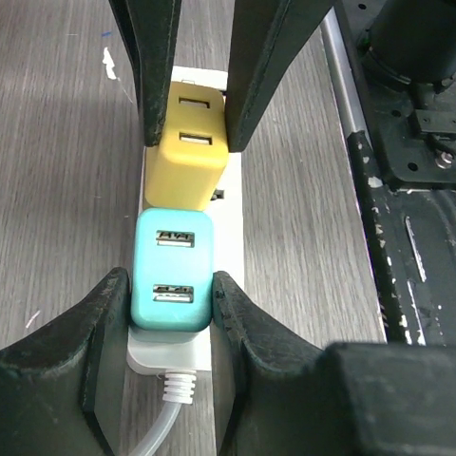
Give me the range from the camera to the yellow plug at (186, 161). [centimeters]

14.5cm

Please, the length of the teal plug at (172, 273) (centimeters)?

3.8cm

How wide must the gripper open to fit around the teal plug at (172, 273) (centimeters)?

2.5cm

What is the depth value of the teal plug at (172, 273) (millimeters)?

128mm

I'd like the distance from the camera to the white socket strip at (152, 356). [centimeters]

14.7cm

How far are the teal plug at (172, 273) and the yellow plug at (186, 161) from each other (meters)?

0.041m

